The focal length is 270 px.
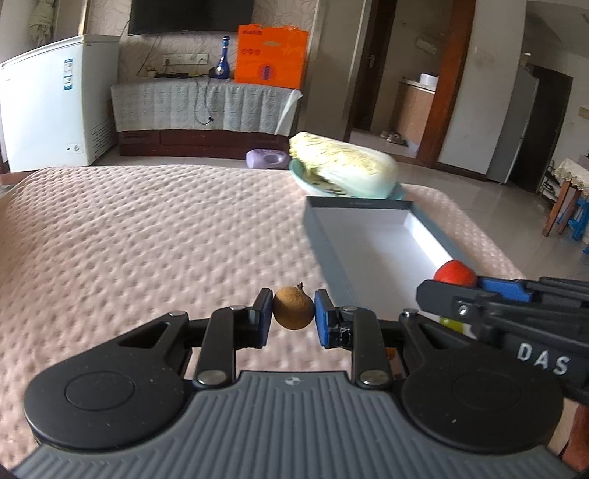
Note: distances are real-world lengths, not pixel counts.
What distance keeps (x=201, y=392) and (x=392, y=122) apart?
3.794 m

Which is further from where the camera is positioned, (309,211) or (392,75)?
(392,75)

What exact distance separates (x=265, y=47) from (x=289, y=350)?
1640 mm

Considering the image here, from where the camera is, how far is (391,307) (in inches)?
10.45

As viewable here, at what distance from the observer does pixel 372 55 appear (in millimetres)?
2804

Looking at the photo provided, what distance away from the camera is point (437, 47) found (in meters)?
2.676

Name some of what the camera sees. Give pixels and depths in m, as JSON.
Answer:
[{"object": "grey box", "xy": [372, 221], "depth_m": 0.391}, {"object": "red apple", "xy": [455, 273], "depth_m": 0.140}, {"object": "small round brown fruit", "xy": [293, 308], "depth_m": 0.140}]

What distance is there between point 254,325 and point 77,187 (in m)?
0.459

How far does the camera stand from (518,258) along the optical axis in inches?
57.24

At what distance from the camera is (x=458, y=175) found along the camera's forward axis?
2564 mm

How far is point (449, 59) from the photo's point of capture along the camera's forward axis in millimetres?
1889

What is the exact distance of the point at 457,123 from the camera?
86.14 inches

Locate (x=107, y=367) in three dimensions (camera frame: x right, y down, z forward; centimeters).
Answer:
(-5.0, 3.6, 5.3)

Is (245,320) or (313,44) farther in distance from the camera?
(313,44)

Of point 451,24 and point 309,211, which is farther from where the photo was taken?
point 451,24

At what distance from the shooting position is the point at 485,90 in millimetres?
1971

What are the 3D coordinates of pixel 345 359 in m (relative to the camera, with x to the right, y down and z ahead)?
(0.043, 0.109, 0.214)

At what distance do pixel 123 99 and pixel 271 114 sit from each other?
3.260 ft
